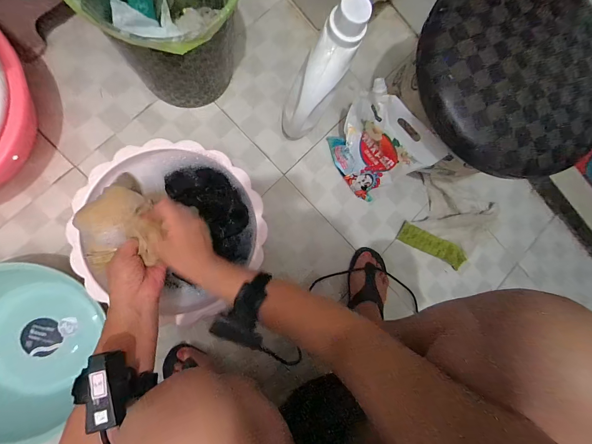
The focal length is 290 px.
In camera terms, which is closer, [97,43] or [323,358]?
[323,358]

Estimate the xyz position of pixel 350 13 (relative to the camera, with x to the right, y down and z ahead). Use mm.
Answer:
(75, -290, 401)

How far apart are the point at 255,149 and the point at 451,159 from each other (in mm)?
396

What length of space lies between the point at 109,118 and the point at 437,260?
2.648 feet

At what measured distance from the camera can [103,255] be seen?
38.3 centimetres

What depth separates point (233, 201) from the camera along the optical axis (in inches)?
20.84

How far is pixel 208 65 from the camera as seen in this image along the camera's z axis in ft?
1.598

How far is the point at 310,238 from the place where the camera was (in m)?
0.663

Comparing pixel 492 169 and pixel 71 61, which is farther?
pixel 71 61

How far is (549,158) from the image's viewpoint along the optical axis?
0.416 m

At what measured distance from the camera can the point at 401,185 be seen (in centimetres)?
69.3

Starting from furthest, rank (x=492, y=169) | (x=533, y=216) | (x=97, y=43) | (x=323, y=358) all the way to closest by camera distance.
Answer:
(x=533, y=216)
(x=97, y=43)
(x=492, y=169)
(x=323, y=358)

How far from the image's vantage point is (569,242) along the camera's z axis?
789 millimetres

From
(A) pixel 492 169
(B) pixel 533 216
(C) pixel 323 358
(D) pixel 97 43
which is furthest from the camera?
(B) pixel 533 216

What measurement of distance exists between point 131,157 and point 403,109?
478mm

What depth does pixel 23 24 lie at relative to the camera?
528 millimetres

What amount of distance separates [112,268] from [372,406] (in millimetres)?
365

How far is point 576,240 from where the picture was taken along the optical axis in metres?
0.780

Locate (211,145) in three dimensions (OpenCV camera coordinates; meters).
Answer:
(-0.183, -0.166, 0.623)

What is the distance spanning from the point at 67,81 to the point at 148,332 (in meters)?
0.556

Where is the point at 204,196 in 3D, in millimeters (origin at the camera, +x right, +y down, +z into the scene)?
(-167, -47, 528)

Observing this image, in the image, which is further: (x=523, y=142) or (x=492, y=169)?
(x=492, y=169)

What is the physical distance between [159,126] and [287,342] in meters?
0.506
